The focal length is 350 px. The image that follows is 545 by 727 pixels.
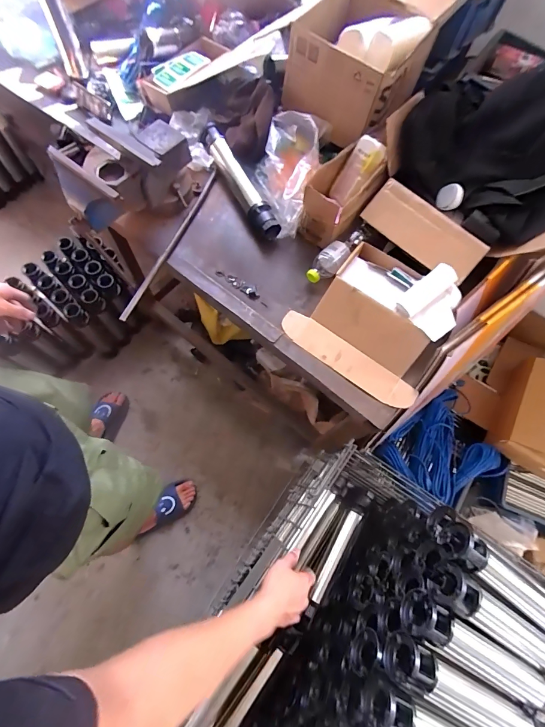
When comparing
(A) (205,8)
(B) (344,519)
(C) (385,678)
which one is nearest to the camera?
(C) (385,678)

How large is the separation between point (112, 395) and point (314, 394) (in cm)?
83.8

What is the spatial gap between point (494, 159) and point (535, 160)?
8.3 cm

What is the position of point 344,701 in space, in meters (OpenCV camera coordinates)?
(0.135, 0.639, 0.654)

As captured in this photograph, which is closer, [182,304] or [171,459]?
[171,459]

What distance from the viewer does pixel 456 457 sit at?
135.0 cm

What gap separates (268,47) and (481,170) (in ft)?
2.349

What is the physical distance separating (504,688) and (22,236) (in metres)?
2.461

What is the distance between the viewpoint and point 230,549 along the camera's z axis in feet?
4.288

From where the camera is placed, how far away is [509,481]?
142.3cm

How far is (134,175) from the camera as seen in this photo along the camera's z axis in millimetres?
809

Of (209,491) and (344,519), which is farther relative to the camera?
(209,491)

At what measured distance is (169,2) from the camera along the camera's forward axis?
1.193 metres

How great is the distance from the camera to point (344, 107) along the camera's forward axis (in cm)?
86.8

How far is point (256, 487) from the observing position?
1.330 metres

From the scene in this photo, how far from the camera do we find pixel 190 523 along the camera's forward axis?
1.358 meters

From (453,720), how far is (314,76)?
1.375 metres

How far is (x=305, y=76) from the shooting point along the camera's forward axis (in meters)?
0.877

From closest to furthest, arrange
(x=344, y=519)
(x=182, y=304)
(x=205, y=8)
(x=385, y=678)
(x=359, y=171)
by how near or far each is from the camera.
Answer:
1. (x=385, y=678)
2. (x=359, y=171)
3. (x=344, y=519)
4. (x=205, y=8)
5. (x=182, y=304)

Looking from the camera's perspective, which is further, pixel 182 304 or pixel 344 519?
pixel 182 304

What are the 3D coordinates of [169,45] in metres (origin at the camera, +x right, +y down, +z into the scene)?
(-0.344, -1.057, 1.150)

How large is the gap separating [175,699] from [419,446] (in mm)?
1218

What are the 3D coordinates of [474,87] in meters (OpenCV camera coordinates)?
(0.549, -0.750, 0.945)
